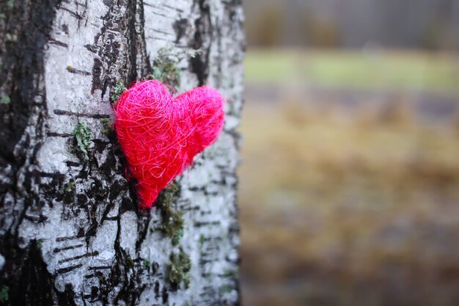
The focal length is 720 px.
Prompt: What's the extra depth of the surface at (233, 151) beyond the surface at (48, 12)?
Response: 114 mm

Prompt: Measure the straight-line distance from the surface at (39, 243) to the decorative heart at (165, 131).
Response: 77 mm

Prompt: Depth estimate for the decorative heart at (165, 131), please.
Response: 340 mm

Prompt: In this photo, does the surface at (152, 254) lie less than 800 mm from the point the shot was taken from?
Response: yes

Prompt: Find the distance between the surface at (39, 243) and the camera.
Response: 320 mm

